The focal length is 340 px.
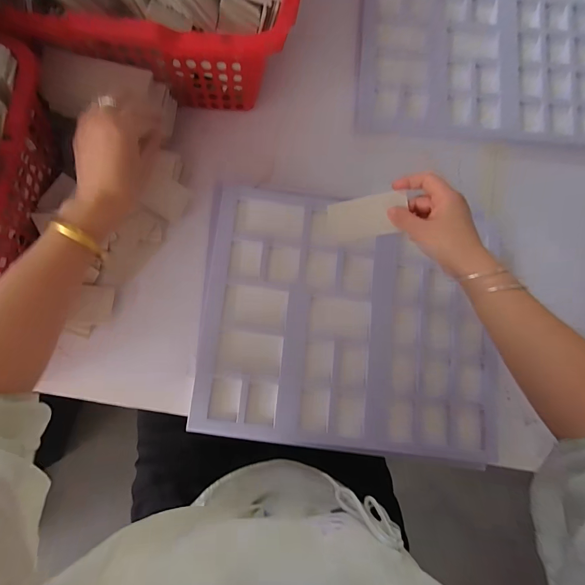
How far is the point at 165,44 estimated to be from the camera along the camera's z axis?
1.207 feet

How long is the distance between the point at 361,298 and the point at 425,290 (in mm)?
96

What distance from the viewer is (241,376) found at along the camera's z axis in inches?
18.17

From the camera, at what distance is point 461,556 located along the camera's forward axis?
1079 mm

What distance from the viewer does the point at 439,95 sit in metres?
0.59

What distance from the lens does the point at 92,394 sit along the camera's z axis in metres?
0.45

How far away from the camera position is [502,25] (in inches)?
24.59

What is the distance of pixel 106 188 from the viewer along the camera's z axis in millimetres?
312

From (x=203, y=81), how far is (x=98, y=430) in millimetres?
1178

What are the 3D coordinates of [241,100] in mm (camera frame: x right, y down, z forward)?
(-80, -293, 514)

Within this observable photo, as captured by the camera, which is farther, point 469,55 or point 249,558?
point 469,55

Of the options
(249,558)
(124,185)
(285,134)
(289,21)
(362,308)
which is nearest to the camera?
(249,558)

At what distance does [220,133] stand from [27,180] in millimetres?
285

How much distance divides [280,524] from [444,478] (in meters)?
1.06

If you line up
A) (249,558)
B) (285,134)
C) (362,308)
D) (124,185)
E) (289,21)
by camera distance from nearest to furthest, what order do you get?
(249,558)
(124,185)
(289,21)
(362,308)
(285,134)

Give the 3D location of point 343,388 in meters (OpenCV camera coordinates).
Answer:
(0.067, 0.133, 0.481)

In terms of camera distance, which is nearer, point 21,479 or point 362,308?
point 21,479

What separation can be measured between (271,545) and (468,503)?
1.07m

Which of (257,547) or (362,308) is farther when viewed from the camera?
(362,308)

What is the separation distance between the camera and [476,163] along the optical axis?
599 millimetres

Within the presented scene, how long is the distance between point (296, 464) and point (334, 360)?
151 mm

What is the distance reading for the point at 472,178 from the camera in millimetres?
595

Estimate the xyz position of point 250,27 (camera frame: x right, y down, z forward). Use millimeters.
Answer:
(-58, -349, 444)
